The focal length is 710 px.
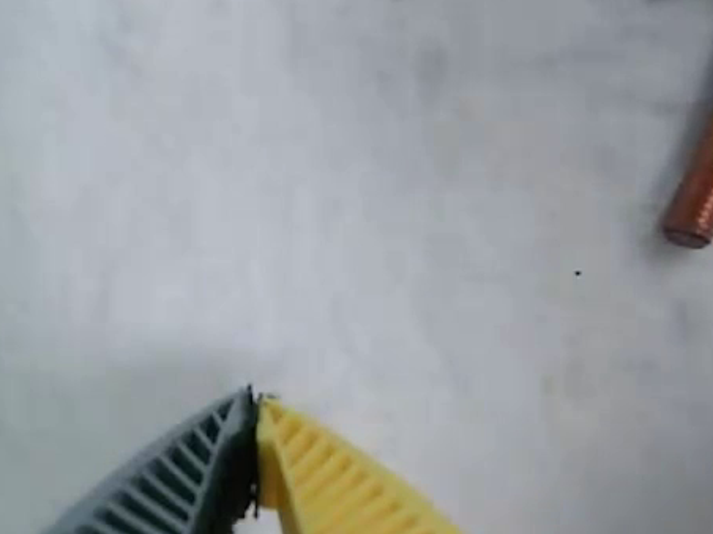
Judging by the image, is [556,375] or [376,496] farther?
[556,375]

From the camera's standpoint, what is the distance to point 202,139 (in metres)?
0.151

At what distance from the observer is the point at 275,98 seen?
153 mm

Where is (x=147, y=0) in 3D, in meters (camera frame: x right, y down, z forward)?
(-0.046, -0.058, 0.156)

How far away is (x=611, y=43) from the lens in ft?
0.506

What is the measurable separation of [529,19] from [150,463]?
0.384 feet

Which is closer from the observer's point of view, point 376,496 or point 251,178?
point 376,496

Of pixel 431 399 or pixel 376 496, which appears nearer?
pixel 376 496

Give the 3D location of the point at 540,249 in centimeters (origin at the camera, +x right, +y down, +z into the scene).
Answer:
(3.7, -0.3, 14.7)

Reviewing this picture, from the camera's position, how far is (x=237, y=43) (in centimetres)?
15.5

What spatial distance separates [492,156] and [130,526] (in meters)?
0.101

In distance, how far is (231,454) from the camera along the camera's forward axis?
11.0 centimetres

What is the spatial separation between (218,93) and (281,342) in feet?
0.181

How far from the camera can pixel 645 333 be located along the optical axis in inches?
5.68

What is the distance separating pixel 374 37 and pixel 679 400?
3.78 inches

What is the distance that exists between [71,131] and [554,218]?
0.338ft

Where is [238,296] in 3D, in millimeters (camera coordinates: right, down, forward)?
(-24, 6, 145)

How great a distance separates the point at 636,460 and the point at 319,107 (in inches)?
3.74

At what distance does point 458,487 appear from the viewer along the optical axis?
139 mm

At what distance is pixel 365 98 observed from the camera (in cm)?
15.2

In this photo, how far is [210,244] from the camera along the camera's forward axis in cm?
14.7
